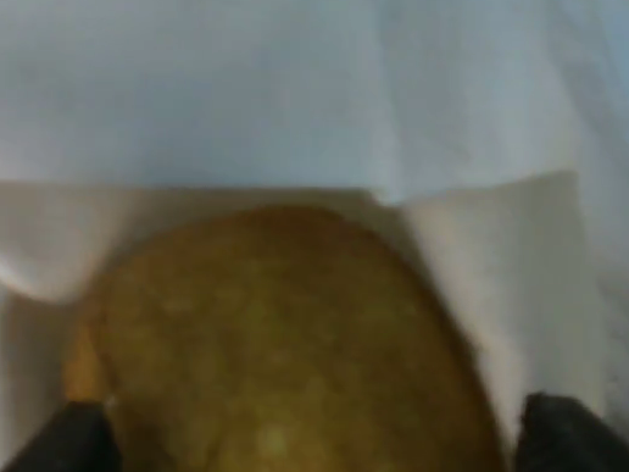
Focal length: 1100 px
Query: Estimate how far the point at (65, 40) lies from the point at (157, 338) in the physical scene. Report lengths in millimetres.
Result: ~41 millimetres
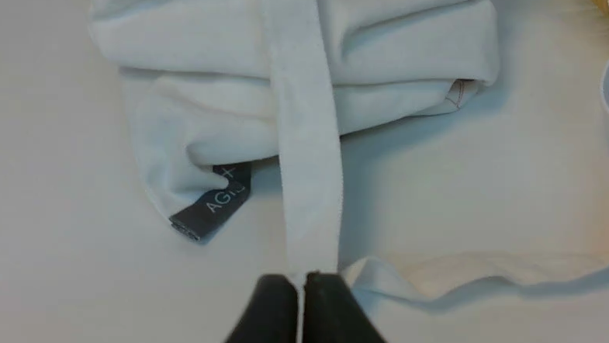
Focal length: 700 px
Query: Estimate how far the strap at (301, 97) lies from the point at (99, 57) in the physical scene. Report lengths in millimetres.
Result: ~199 millimetres
